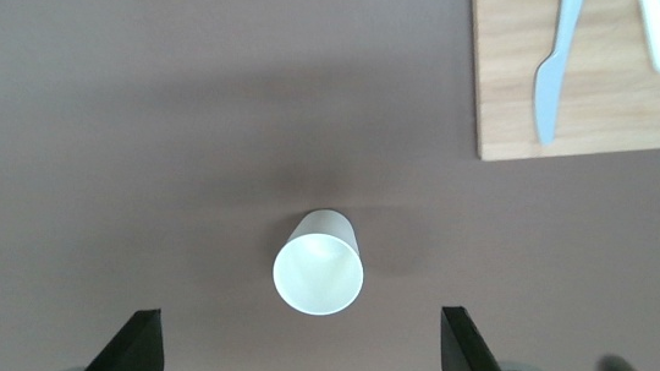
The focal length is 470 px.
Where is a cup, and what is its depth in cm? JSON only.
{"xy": [318, 268], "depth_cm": 44.7}
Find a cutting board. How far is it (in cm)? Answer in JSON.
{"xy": [619, 104], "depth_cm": 41.3}
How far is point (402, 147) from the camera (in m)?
0.45
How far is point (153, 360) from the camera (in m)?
0.14
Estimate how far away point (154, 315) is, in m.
0.14
